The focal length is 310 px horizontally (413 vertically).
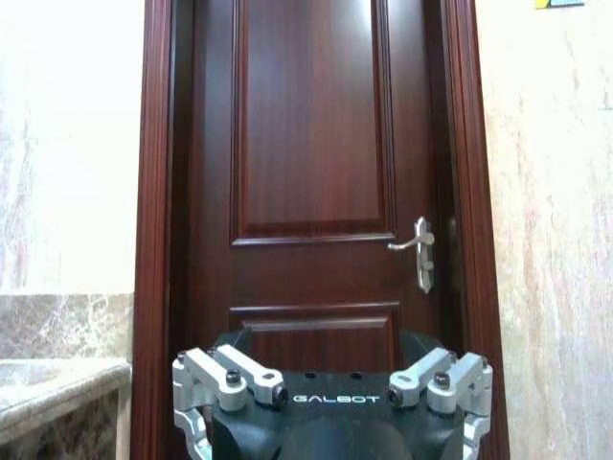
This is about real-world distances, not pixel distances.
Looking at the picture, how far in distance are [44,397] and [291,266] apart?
0.520 metres

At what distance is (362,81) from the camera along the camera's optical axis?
0.887m

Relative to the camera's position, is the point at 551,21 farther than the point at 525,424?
Yes

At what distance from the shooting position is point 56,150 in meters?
0.787

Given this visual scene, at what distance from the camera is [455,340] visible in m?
0.749

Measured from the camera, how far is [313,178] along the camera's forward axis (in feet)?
2.818

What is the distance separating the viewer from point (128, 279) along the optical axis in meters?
0.763

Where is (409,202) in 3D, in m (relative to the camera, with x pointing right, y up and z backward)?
(0.266, 0.061, -0.837)

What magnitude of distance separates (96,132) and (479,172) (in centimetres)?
95.1

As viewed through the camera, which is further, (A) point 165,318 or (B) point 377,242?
(B) point 377,242

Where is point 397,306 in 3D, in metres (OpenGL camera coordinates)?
(0.225, -0.143, -0.809)

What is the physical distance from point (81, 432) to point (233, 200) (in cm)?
49.8

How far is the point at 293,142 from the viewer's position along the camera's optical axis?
876mm

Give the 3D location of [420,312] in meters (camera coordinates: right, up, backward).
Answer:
(0.286, -0.156, -0.805)

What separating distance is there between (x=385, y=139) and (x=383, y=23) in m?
0.267

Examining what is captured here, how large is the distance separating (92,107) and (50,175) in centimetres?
16.5

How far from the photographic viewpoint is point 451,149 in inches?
30.44

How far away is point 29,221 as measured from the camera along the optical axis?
76.7 cm

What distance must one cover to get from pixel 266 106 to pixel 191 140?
0.225m

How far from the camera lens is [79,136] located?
790 millimetres
